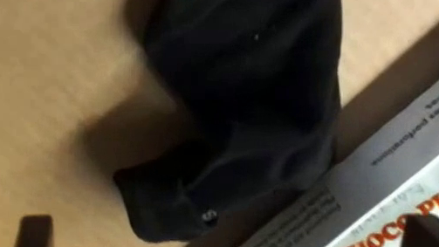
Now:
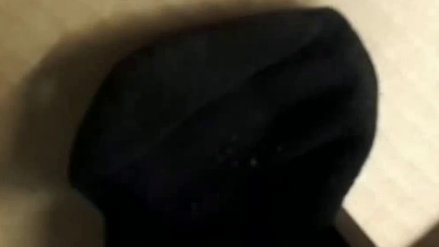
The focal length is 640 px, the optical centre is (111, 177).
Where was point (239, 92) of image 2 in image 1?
out of view
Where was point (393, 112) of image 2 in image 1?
[344, 8]
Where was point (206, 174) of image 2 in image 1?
[229, 42]
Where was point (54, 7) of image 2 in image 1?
out of view
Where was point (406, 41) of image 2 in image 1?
out of view
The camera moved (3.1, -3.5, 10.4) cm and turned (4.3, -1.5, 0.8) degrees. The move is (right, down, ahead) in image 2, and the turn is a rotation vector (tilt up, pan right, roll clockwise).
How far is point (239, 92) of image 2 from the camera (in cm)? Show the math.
In image 1: out of view, so can't triangulate
Estimated depth: about 15.4 cm
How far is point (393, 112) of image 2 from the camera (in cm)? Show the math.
In image 1: (344, 8)
Lens distortion: small
Without the rotation = (344, 8) rotated by (-4.3, 1.5, -0.8) degrees = (357, 54)
Shift in y = 54 - 112 = -58 px
Pixels from centre = 54 - 177 = -123 px
Depth = (focal length * move down - pixels from centre * move ahead) / shift = (640 * (-3.5) - (-123) * 10.4) / (-58) = (-2240 - (-1279.2)) / (-58) = -960.8 / (-58) = 16.6 cm
